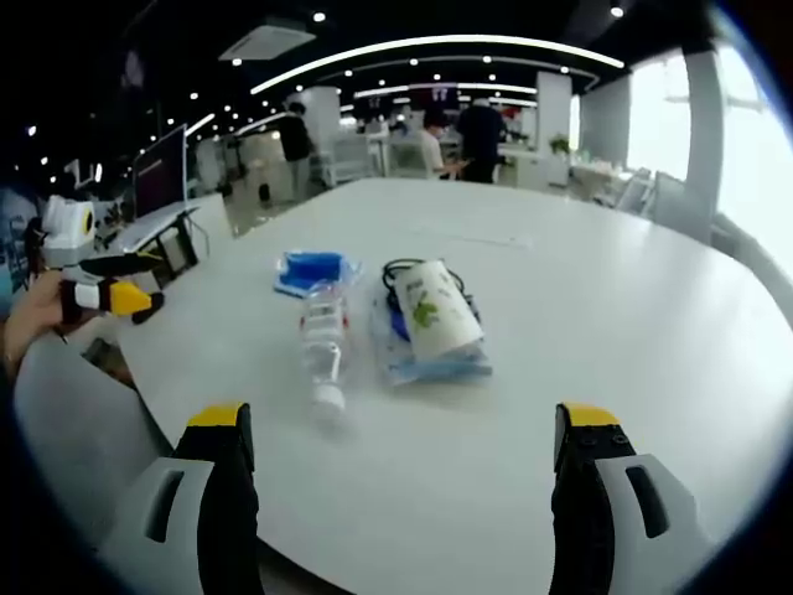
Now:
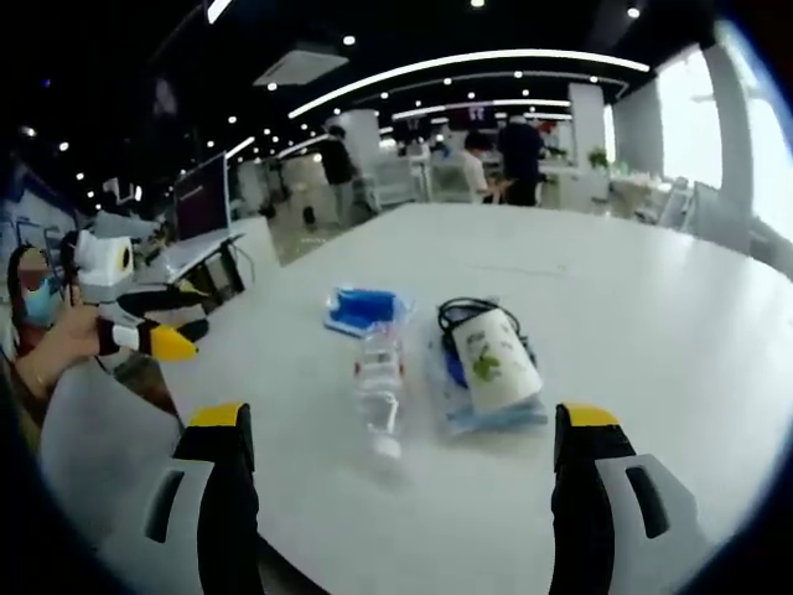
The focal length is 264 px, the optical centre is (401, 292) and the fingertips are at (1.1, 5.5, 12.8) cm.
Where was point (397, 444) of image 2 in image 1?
[340, 393]
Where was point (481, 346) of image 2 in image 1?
[419, 293]
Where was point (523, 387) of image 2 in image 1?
[462, 334]
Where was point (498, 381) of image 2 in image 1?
[436, 326]
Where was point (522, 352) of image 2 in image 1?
[461, 303]
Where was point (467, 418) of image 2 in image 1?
[409, 367]
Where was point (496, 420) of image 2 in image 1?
[439, 371]
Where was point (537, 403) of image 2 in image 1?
[480, 355]
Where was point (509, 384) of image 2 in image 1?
[448, 331]
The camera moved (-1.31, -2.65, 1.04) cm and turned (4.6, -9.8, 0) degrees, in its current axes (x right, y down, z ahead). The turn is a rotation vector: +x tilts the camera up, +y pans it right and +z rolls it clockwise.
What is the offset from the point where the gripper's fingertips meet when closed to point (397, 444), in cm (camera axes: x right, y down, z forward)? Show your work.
Same point in image 1: (340, 393)
Lens distortion: too large to triangulate
Depth ≈ 22.1 cm
Right of the camera ≈ -0.5 cm
Down from the camera ≈ 14.6 cm
From the fingertips = (right, down, depth) - fingertips = (-0.5, 14.6, 22.1) - (1.1, 5.5, 12.8) = (-1.6, 9.1, 9.3) cm
Would the fingertips close on that exact spot? no
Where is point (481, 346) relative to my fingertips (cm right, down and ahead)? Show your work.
Same point in image 1: (419, 293)
Lens distortion: too large to triangulate
Depth ≈ 20.9 cm
Right of the camera ≈ 6.6 cm
Down from the camera ≈ 4.5 cm
From the fingertips = (right, down, depth) - fingertips = (6.6, 4.5, 20.9) - (1.1, 5.5, 12.8) = (5.5, -1.0, 8.1) cm
Would the fingertips close on that exact spot? no
